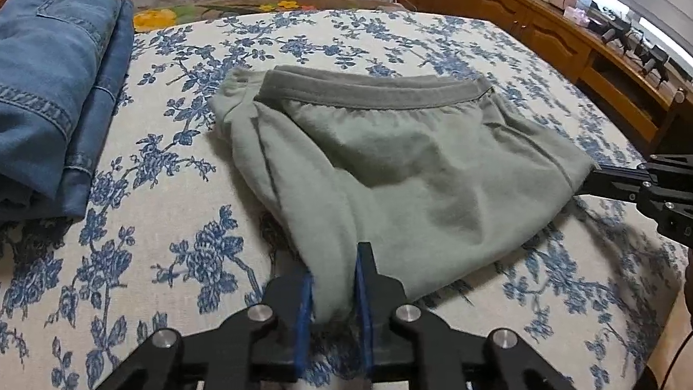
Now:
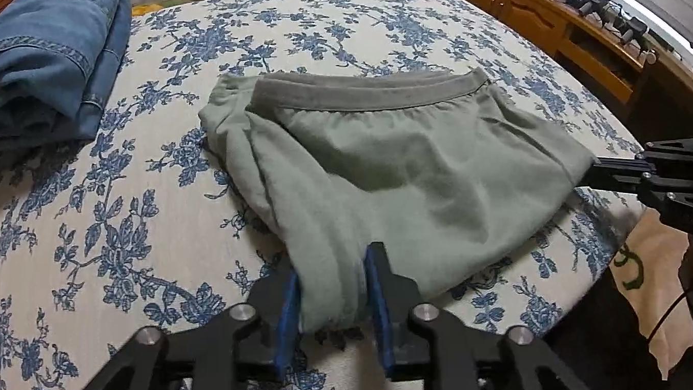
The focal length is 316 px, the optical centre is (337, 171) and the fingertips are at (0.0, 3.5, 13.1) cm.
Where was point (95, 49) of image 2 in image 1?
[80, 93]
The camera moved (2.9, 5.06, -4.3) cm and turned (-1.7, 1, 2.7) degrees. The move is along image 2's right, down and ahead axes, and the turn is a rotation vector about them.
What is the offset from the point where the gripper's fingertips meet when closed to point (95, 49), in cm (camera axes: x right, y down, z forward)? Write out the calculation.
Same point in image 1: (80, 93)
Lens distortion: too large to triangulate
Depth by eye: about 17.4 cm
Right of the camera: about -18.4 cm
Down from the camera: about -9.2 cm
Offset = (right, down, depth) - fingertips = (-18.4, -9.2, 17.4) - (0.0, 3.5, 13.1) = (-18.4, -12.7, 4.3) cm
Would the fingertips close on that exact spot? no
